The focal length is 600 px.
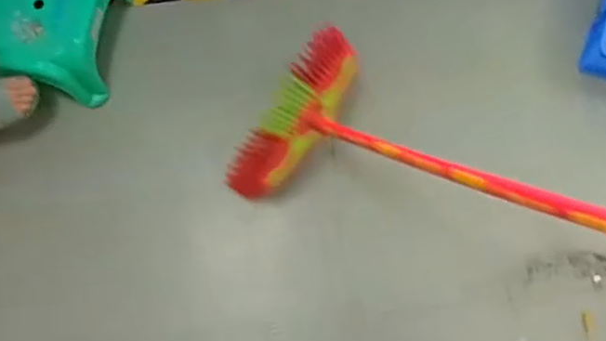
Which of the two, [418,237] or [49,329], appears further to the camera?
[49,329]

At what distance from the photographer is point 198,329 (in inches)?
44.68

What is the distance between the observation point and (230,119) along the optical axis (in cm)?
150.0

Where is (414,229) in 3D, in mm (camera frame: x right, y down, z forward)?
(219, 117, 1190)

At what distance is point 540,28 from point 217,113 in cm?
75.2

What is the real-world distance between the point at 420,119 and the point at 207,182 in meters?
0.566

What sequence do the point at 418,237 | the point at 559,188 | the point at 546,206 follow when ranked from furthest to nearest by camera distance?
the point at 559,188
the point at 418,237
the point at 546,206

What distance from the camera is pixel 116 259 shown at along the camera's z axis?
60.75 inches

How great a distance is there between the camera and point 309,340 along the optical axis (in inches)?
44.65

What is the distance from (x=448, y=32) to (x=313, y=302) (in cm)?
66.2

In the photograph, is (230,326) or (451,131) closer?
(230,326)

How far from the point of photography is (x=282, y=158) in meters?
1.060

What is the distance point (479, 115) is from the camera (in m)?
1.376

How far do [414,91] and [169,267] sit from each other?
783 mm

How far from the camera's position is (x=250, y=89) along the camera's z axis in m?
1.476

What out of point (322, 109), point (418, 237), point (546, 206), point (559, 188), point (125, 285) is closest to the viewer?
point (546, 206)

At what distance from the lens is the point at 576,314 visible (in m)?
1.155

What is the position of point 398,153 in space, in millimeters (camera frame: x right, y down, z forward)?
(128, -22, 819)

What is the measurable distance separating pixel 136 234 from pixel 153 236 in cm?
4.6

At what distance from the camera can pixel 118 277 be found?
154.3cm

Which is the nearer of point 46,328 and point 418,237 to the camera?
point 418,237

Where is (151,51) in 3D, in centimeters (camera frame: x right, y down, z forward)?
(-35.4, -27.5, 138.9)

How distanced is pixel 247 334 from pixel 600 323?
667 mm
